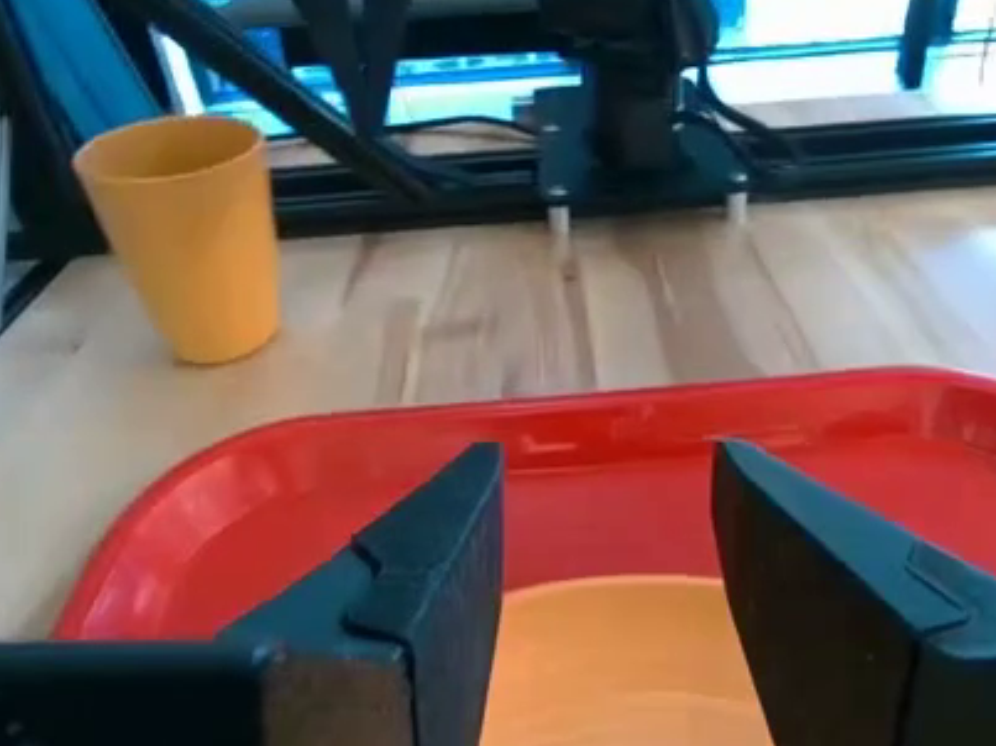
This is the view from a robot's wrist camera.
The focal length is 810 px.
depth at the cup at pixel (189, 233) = 362 mm
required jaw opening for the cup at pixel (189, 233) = 74 mm
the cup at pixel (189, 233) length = 122 mm
